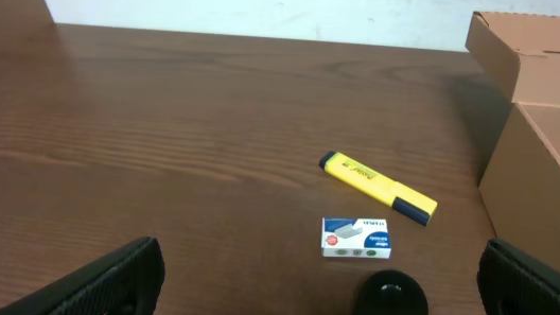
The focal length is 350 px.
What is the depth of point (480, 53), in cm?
34.7
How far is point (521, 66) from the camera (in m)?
0.28
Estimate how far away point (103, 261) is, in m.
0.08
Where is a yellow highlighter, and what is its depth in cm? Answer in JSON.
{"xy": [406, 202], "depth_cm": 30.0}
